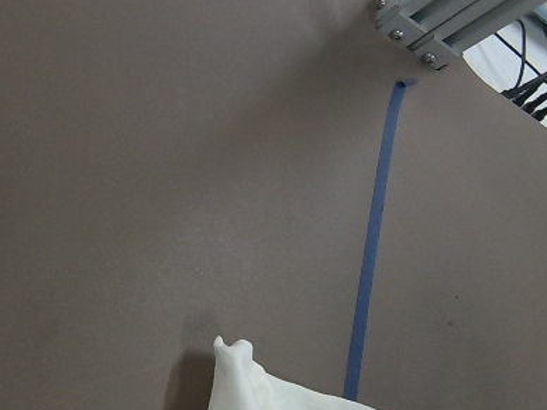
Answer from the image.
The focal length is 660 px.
- Depth of the spot at (116, 293) from the viewer?
- 31.0 centimetres
- How far off is the spot at (205, 240) from the spot at (451, 145)?
- 23.4 centimetres
- Estimate how far the spot at (305, 131) lies from the spot at (116, 293) in the physical scene.
- 16.8 centimetres
- Find the depth of the spot at (205, 240).
- 34.9 centimetres
